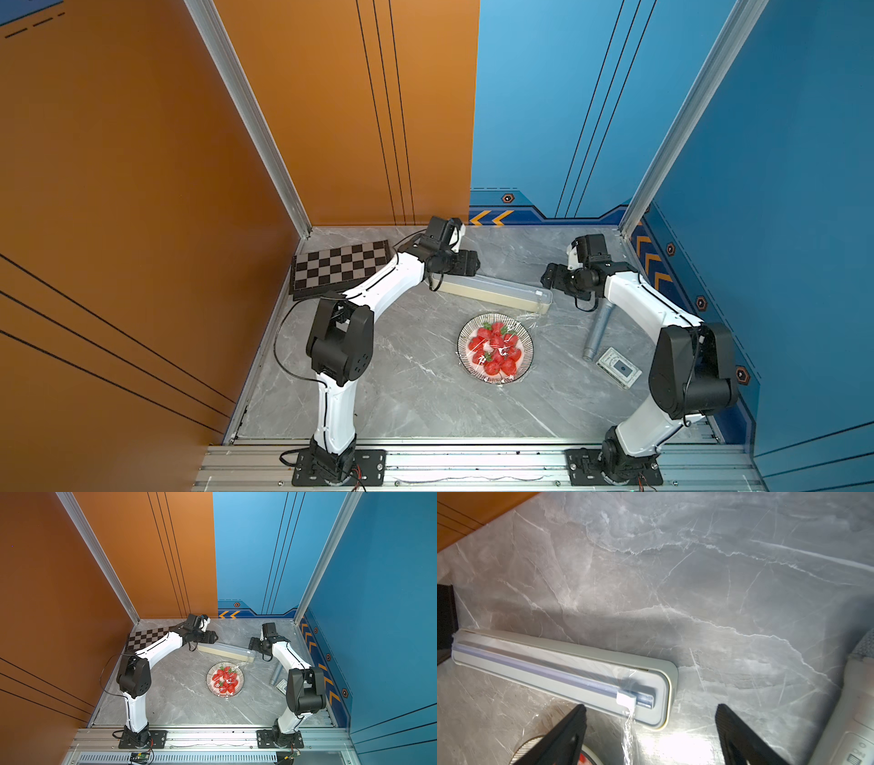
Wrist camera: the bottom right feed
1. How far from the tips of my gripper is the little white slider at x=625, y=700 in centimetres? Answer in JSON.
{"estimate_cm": 6.2}
